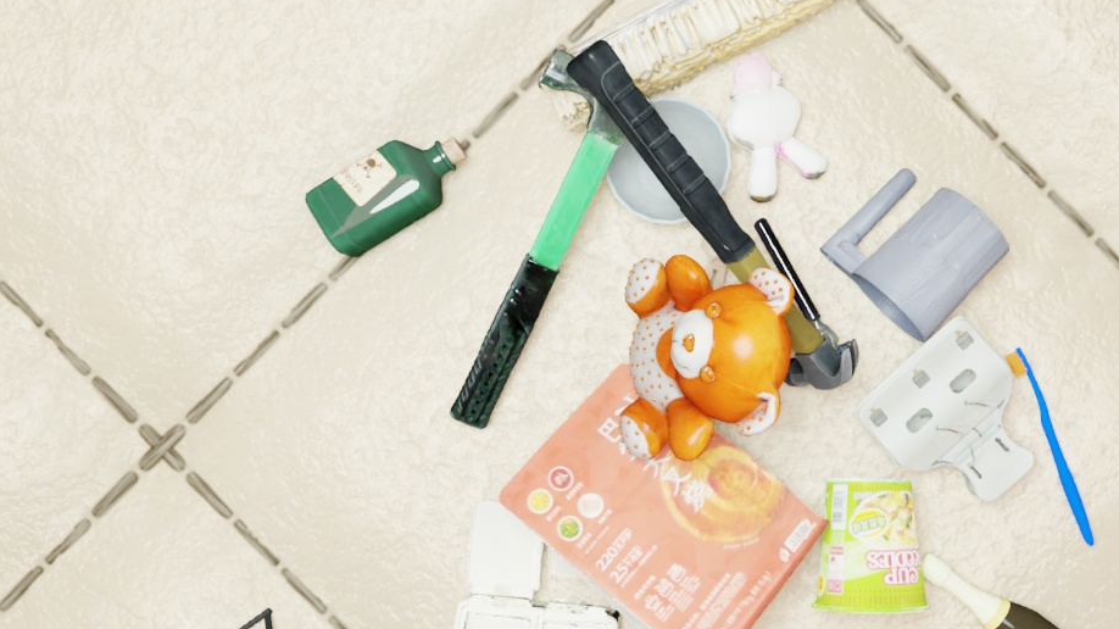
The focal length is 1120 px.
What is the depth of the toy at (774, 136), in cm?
94.8
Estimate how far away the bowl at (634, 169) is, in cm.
95.2
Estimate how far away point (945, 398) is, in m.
0.904
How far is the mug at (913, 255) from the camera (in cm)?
93.9
